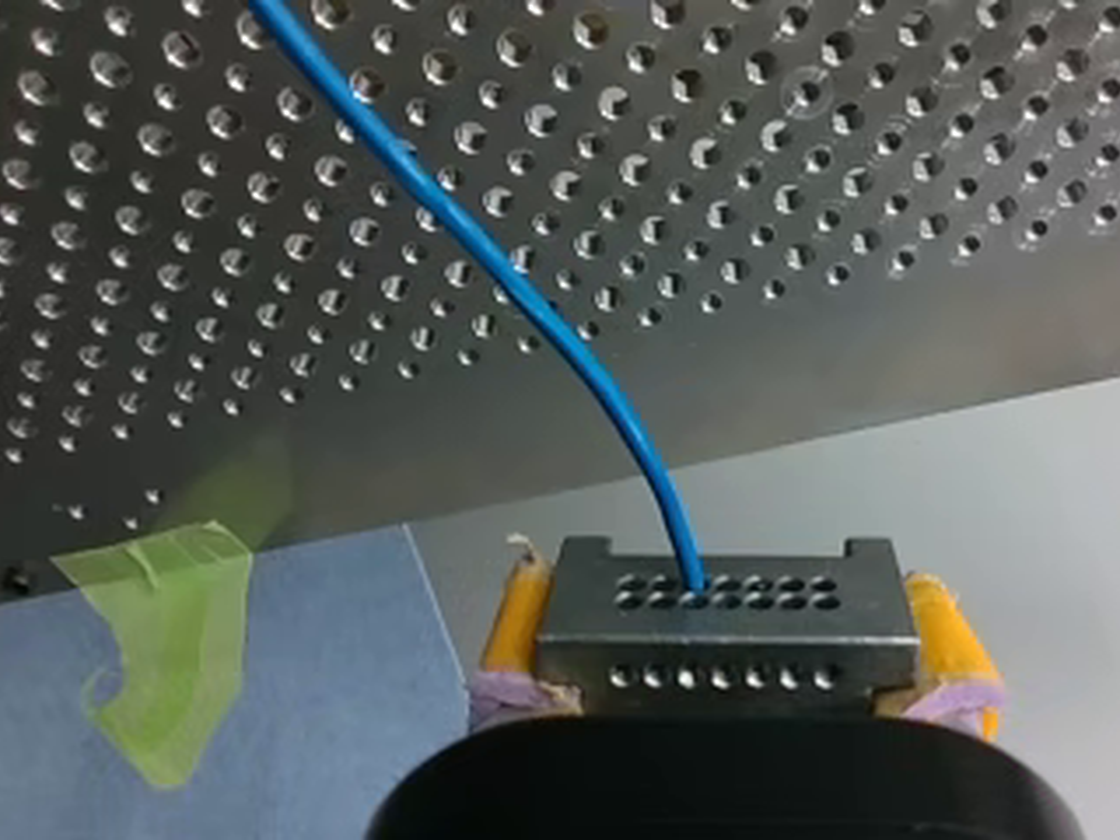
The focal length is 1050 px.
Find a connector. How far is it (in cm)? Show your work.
Pixel: (722, 649)
Endpoints: (540, 624), (915, 624)
Size in the image = 915 - 540 = 375 px
Physical size ~ 4.0 cm
Depth = focal length * physical size / size in the image = 1050 * 4.0 / 375 = 11.2 cm
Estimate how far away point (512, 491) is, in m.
0.382
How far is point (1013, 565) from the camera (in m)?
0.688
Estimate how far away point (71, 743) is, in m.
0.556
